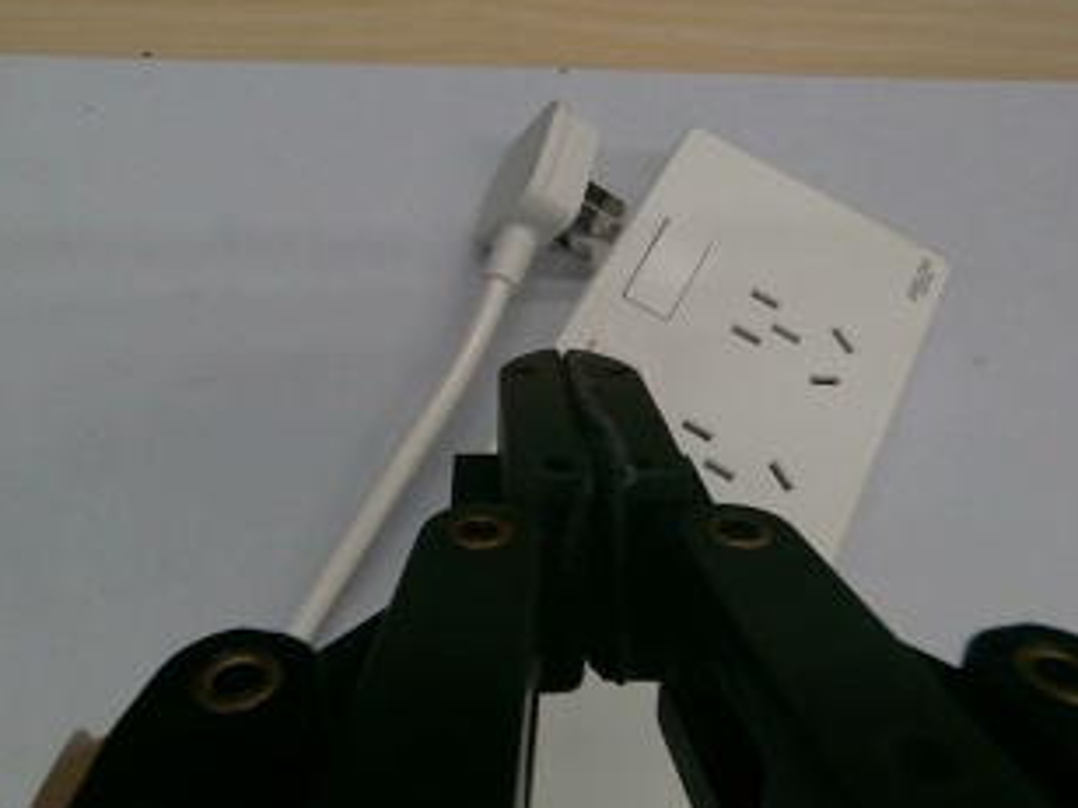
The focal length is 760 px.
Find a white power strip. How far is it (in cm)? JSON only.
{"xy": [761, 295], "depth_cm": 20.3}
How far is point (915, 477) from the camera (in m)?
0.215
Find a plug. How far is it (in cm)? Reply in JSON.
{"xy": [551, 208], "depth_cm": 19.9}
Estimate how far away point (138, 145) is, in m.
0.228
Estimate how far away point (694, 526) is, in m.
0.077
